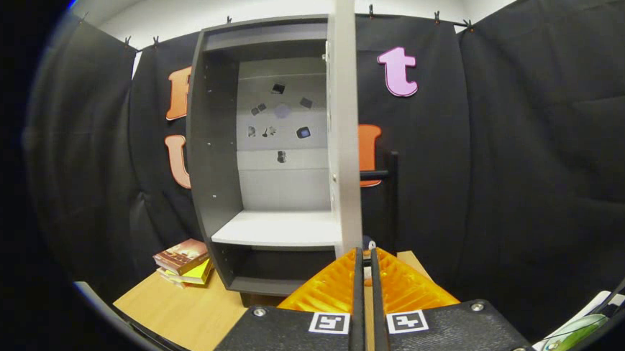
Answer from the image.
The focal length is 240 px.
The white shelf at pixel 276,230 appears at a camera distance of 60.8 centimetres.
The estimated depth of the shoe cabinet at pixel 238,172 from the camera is 79.8 centimetres.
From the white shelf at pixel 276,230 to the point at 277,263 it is 21.3 centimetres.
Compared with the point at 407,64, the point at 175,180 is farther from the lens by 14.5 centimetres.
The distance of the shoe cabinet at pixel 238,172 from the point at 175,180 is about 48.9 centimetres.
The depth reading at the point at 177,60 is 97.4 centimetres.
